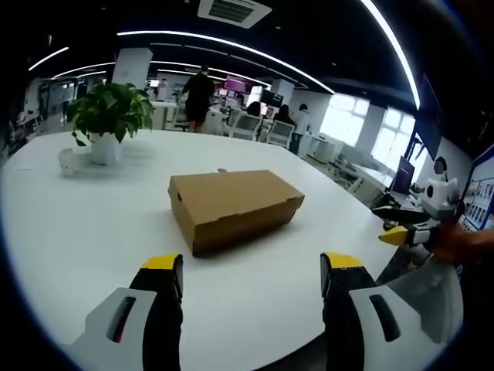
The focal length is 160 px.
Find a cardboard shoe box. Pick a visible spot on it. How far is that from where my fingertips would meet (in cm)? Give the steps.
Where the fingertips would meet: at (249, 246), depth ≈ 12.4 cm
Cardboard shoe box: at (221, 209), depth ≈ 28.0 cm
Ahead = object depth - fingertip depth = 28.0 - 12.4 = 15.6 cm
Right of the fingertips ≈ -5.2 cm
Down from the fingertips ≈ -0.7 cm
Total distance = √(ahead² + right² + down²) = √(15.6² + (-5.2)² + (-0.7)²) = 16.5 cm
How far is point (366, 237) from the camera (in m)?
0.47
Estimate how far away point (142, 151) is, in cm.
59.5
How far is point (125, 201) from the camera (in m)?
0.32
